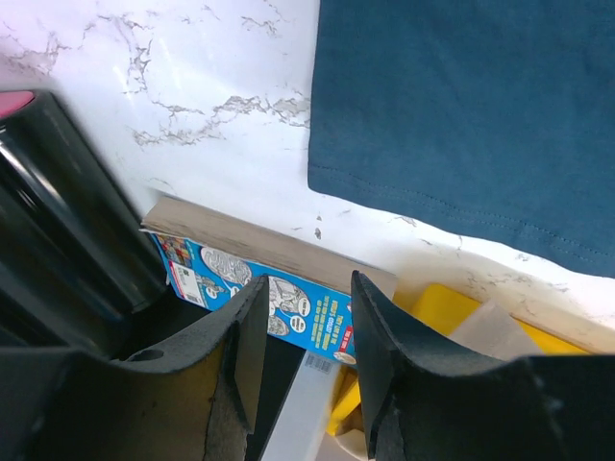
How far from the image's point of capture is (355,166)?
8.49 inches

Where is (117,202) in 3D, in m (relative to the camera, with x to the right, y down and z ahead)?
(-0.164, -0.025, 0.315)

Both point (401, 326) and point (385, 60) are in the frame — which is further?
point (385, 60)

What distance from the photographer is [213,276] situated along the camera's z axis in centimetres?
32.1

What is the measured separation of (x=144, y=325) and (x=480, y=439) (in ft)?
1.312

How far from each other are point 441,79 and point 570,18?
4.8cm

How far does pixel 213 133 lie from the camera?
0.240m

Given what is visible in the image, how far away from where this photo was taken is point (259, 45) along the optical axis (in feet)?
0.611

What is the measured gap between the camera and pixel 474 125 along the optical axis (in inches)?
6.87

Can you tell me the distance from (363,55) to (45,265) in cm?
25.9

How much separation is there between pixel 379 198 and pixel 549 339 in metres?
0.147

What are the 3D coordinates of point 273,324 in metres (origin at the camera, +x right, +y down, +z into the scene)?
(-0.037, 0.085, 0.348)

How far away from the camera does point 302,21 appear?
0.171m

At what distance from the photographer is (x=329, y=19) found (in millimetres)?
165

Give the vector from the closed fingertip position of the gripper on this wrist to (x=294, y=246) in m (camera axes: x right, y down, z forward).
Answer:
(-0.012, -0.008, 0.134)

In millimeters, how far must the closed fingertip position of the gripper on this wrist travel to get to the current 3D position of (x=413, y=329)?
66

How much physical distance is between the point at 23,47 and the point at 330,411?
1.221ft

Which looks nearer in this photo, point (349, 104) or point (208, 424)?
point (208, 424)

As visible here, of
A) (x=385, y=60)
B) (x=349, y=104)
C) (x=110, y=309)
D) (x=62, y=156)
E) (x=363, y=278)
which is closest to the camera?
(x=363, y=278)

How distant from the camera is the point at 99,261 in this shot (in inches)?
12.14

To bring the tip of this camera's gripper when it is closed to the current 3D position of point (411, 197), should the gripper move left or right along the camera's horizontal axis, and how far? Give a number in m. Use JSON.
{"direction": "right", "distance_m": 0.058}

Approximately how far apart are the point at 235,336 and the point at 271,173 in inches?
6.79

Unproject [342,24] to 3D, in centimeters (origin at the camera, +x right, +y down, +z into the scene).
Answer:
(1.3, -9.2, 16.5)

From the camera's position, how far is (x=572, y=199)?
6.95 inches

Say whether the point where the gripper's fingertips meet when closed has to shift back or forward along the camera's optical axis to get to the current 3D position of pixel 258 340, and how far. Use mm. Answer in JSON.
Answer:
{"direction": "back", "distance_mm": 35}

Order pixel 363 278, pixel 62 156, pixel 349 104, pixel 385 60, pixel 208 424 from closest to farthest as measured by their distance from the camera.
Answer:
pixel 208 424
pixel 363 278
pixel 385 60
pixel 349 104
pixel 62 156
